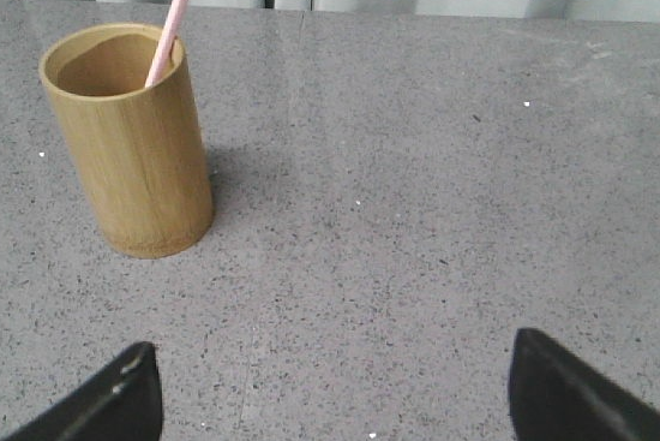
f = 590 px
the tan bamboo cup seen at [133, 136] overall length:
6 inches.
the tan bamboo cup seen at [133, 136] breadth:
3 inches.
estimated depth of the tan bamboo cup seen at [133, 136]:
13 inches.
